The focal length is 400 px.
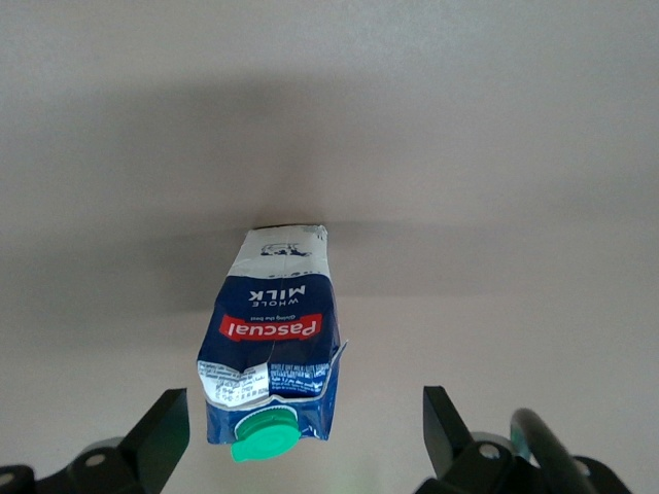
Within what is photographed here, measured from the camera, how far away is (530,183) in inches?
14.18

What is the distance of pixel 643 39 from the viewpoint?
12.27 inches

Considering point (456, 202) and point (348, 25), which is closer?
point (348, 25)

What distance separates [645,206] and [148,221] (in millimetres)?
465

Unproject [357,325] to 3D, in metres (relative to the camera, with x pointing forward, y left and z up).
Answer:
(0.422, -0.027, -0.082)

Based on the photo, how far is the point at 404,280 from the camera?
400 millimetres

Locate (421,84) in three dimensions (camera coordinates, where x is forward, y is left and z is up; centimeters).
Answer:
(32.2, -7.3, 13.3)

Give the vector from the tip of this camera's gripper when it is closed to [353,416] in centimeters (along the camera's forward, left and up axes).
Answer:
(31.6, -3.7, -14.3)

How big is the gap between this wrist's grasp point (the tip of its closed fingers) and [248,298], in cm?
9.7

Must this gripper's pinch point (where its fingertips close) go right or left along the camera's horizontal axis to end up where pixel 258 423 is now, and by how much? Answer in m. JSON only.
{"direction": "left", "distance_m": 0.025}

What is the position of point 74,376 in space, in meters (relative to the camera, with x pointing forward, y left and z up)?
(0.441, 0.287, -0.143)

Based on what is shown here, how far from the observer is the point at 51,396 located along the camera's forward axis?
45.4 centimetres

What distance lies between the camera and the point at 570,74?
321 mm

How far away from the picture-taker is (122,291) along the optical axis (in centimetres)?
39.7

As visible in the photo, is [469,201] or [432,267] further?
[432,267]

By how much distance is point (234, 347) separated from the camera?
7.95 inches

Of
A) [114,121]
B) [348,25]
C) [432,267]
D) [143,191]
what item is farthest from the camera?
[432,267]

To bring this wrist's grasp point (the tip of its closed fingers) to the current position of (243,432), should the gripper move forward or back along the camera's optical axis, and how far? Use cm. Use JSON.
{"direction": "forward", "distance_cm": 3.2}

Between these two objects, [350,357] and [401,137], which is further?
[350,357]

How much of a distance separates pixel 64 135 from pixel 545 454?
15.39 inches

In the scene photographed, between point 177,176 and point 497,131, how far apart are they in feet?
0.92

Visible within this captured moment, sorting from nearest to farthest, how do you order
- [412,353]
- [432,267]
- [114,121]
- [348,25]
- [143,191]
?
[348,25], [114,121], [143,191], [432,267], [412,353]

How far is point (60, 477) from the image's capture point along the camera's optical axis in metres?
0.10

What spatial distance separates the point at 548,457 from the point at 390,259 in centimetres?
29.0

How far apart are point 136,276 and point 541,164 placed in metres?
0.39

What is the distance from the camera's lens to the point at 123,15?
0.30m

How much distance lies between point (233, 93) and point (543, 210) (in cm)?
29.6
